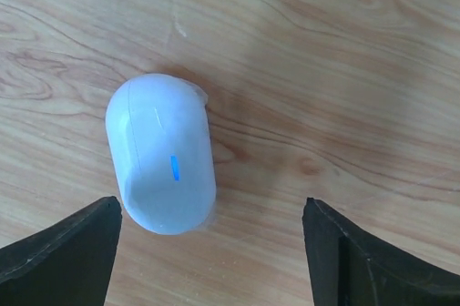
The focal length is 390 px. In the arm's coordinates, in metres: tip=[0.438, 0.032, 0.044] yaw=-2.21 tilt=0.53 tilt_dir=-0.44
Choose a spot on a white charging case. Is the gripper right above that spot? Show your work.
White charging case: pixel (157, 129)
Spot straight below the gripper: (209, 198)
Error right in the picture ≈ -0.018 m
Error up in the picture ≈ 0.030 m
Picture right, in the arm's axes = (cos(yaw), sin(yaw)) = (cos(-2.21), sin(-2.21)) = (-0.597, -0.803)
Picture up, in the arm's axes = (-sin(yaw), cos(yaw)) = (0.803, -0.597)
Move = error right * picture right + error up * picture up = -0.018 * (-0.597, -0.803) + 0.030 * (0.803, -0.597) = (0.035, -0.003) m
New position = tip + move = (0.438, 0.032) + (0.035, -0.003) = (0.473, 0.029) m
Length of the move = sqrt(0.035^2 + (-0.003)^2) = 0.035 m
Lined up (within 0.02 m)? 0.035 >= 0.02, so no
